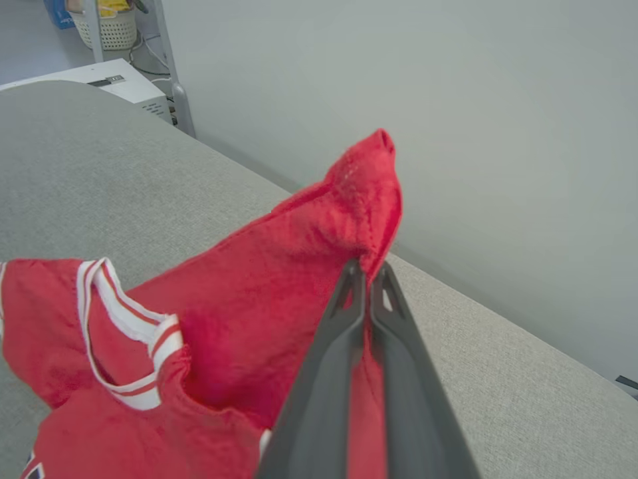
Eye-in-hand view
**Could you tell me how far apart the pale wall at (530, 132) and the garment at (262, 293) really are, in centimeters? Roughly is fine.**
40 centimetres

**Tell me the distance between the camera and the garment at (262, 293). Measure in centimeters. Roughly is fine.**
15 centimetres

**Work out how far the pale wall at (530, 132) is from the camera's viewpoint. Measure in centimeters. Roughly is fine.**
38 centimetres

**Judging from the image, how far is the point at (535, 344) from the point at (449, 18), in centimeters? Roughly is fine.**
41 centimetres

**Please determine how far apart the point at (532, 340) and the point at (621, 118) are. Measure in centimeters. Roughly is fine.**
27 centimetres

